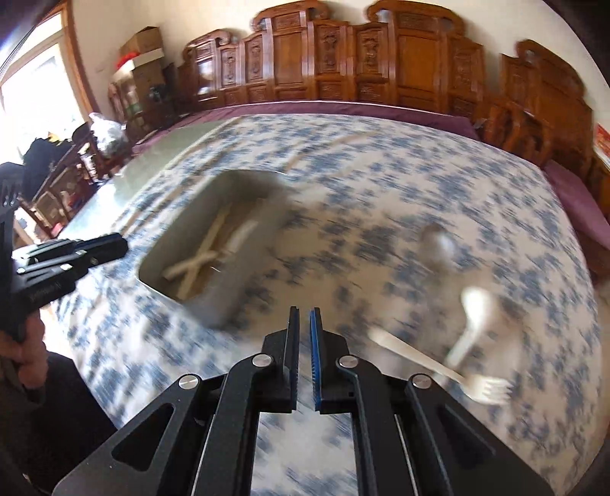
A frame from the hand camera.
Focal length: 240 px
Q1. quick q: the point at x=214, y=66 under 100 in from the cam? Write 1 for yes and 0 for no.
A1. 1

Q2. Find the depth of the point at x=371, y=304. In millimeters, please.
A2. approximately 226 mm

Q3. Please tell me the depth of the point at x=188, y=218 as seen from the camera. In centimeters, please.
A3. approximately 29.4 cm

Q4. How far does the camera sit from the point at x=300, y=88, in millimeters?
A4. approximately 1095 mm

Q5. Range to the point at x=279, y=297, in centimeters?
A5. approximately 24.4 cm

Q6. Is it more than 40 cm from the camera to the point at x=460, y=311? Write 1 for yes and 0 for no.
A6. 0

